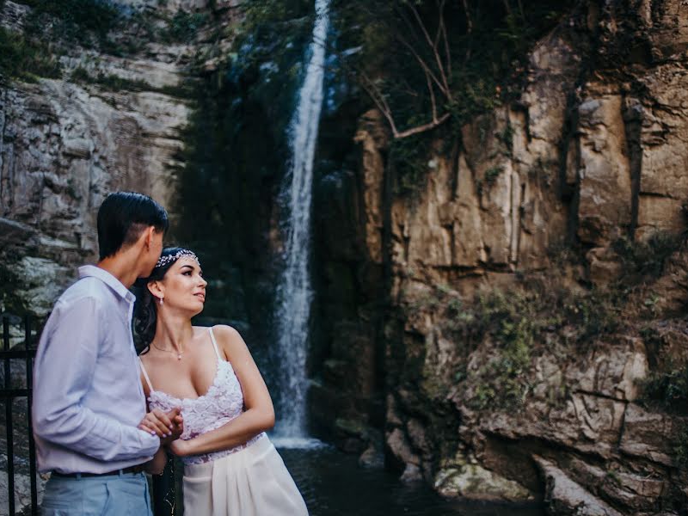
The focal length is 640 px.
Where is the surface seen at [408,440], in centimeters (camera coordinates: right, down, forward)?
(93, 266, 933)

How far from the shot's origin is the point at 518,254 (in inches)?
373

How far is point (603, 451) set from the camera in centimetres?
723

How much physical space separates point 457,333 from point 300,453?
3.49 meters

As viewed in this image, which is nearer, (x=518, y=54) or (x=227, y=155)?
(x=518, y=54)

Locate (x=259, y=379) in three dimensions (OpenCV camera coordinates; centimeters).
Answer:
(-36, 52, 277)

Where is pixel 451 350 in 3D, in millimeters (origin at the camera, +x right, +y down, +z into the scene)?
(1550, 1338, 9274)

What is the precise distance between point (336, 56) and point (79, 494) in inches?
449

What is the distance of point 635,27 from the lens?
27.2 feet

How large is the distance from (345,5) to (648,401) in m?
9.35

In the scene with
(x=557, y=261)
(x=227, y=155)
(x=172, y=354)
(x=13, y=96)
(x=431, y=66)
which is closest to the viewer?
(x=172, y=354)

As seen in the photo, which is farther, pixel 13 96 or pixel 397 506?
pixel 13 96

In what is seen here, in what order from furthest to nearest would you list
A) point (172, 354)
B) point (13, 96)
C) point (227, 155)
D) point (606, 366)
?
point (227, 155) → point (13, 96) → point (606, 366) → point (172, 354)

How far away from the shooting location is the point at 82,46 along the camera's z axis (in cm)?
1511

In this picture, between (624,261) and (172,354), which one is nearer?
(172,354)

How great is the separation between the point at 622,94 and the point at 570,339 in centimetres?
336

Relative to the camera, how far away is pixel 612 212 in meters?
8.57

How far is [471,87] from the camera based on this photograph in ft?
32.9

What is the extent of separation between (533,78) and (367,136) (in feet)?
9.81

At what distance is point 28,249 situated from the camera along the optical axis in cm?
1307

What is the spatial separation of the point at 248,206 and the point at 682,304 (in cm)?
962

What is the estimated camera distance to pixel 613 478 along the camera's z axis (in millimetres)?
6919

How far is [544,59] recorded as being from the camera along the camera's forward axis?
9423 millimetres
